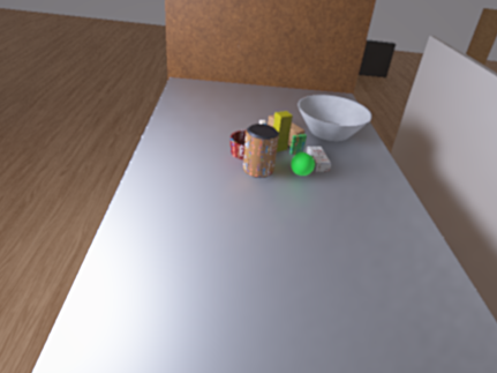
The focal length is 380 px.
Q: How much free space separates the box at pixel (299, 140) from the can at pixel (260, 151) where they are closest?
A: 0.087 meters
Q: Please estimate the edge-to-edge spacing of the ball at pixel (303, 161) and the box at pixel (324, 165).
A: 0.014 meters
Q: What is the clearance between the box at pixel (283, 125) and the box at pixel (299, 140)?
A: 0.017 meters
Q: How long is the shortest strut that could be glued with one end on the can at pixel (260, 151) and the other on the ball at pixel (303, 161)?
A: 0.040 meters
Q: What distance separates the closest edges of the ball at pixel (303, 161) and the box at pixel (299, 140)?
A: 0.062 meters
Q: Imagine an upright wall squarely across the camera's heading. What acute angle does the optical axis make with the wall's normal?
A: 35°
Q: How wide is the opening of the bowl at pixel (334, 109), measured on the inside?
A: 0.211 meters
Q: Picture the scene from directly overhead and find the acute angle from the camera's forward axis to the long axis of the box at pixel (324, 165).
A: 12°
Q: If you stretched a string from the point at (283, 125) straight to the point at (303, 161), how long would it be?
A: 0.131 meters
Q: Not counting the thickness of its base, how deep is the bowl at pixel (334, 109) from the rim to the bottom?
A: 0.067 meters
